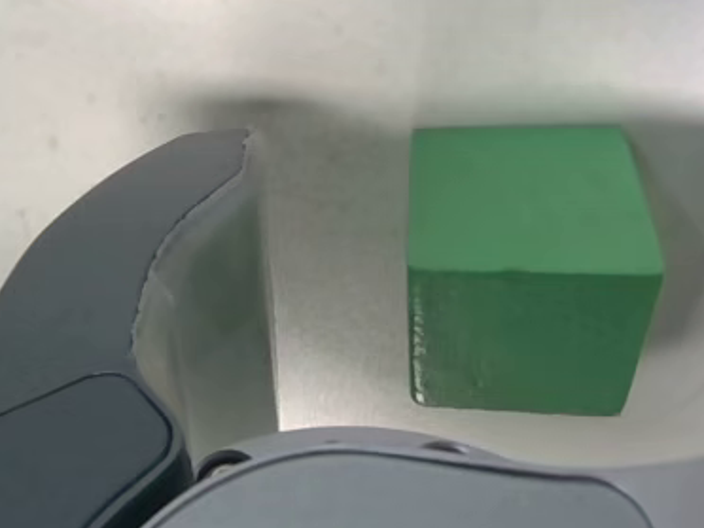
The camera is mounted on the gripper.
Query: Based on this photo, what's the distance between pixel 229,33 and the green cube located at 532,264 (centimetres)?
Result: Roughly 6.9 centimetres
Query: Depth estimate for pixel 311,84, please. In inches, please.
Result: Roughly 5.7 inches
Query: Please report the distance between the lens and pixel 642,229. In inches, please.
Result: Roughly 5.0 inches
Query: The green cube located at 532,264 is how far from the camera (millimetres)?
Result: Roughly 125 millimetres
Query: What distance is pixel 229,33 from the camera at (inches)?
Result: Roughly 5.4 inches
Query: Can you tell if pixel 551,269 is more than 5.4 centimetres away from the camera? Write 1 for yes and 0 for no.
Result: 1
